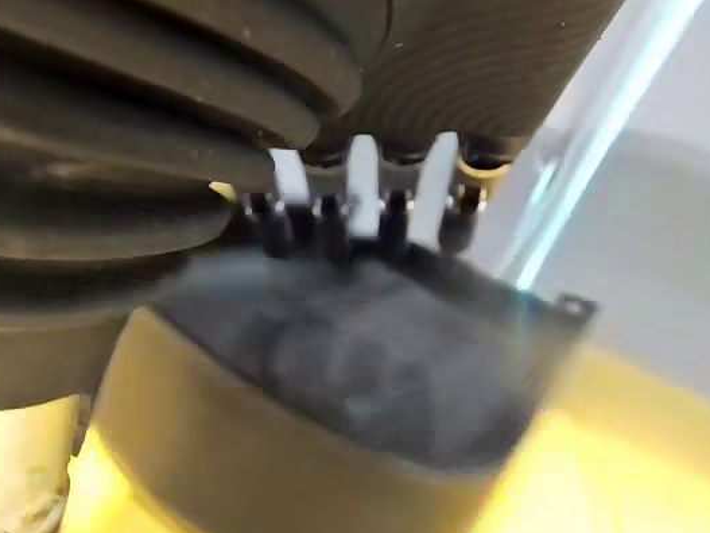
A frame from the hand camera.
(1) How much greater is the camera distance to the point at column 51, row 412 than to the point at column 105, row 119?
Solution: 0.032 m.
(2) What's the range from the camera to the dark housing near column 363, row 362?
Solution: 0.111 m.
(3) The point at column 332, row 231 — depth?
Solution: 0.127 m.
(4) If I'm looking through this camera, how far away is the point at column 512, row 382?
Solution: 0.113 m.
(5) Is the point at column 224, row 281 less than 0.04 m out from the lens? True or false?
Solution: False.
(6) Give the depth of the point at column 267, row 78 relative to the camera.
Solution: 0.058 m.
